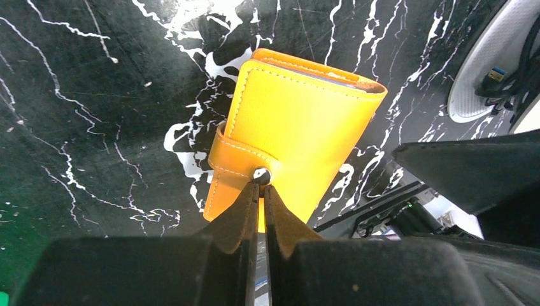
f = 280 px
[INFO] direct distance the shiny metal snap at pixel (260,173)–the glossy marbled table at pixel (76,76) (cm): 9.0
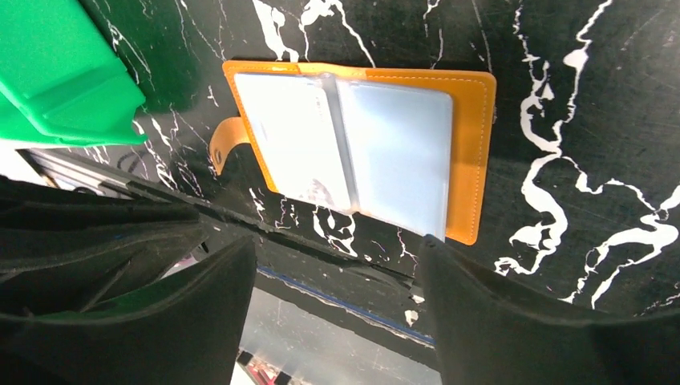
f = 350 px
[INFO] direct distance the spot at (64,154)–the green bin at pixel (64,73) (cm): 35.1
